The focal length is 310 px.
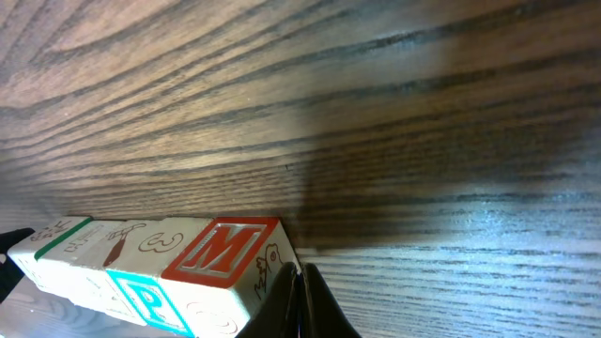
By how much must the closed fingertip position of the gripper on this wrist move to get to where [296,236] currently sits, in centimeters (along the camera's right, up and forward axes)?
(0.0, 1.2, 0.8)

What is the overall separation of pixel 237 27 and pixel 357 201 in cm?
5.5

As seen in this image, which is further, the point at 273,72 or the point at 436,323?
the point at 436,323

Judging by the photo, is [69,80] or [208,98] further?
[69,80]

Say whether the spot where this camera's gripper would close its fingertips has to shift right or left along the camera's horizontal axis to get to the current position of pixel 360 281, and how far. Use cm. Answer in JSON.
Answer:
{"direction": "right", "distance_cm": 2.1}

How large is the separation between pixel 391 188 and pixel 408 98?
0.079 ft

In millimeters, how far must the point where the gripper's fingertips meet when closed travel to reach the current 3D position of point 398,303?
35

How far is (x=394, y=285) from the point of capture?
0.096 metres

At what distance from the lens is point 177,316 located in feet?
0.334

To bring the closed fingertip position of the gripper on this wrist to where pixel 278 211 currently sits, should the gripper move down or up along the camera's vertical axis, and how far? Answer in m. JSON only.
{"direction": "up", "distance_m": 0.020}

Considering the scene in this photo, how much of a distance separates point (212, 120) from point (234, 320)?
59 millimetres

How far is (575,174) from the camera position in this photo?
0.060m

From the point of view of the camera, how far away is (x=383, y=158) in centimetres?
7.5

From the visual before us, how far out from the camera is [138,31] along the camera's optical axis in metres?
0.086

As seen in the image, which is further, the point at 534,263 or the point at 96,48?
the point at 96,48

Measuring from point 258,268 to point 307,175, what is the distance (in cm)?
3.1

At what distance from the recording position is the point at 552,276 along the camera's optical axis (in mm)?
73

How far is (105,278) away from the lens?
11.3 centimetres

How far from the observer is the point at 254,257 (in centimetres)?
8.8

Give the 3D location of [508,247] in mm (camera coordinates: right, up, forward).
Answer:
(51, -20, 74)

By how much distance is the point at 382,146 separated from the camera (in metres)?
0.074

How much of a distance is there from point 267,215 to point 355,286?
0.127ft

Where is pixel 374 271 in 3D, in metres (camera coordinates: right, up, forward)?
(0.024, -0.033, 0.096)

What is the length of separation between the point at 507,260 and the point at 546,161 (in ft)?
0.094

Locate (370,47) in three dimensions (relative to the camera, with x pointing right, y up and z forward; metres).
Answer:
(0.015, 0.025, 0.064)
